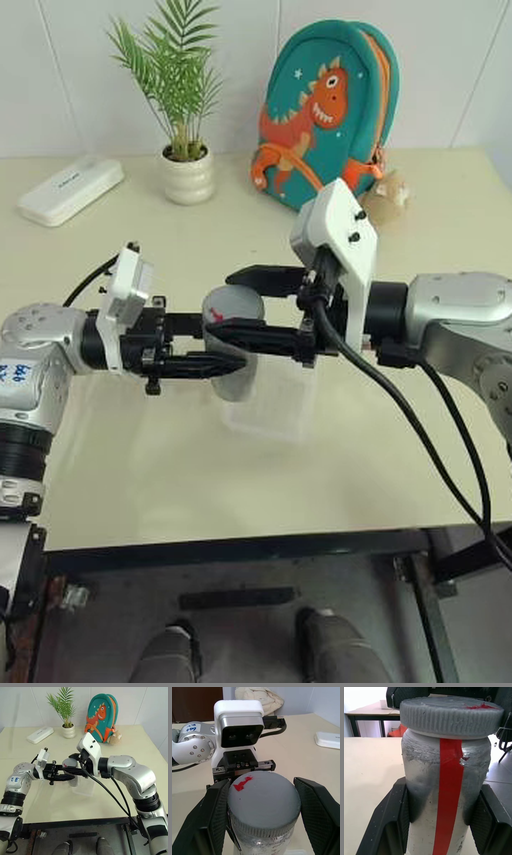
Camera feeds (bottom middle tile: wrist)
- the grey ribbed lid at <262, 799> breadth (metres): 0.04
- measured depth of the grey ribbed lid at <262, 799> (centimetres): 9
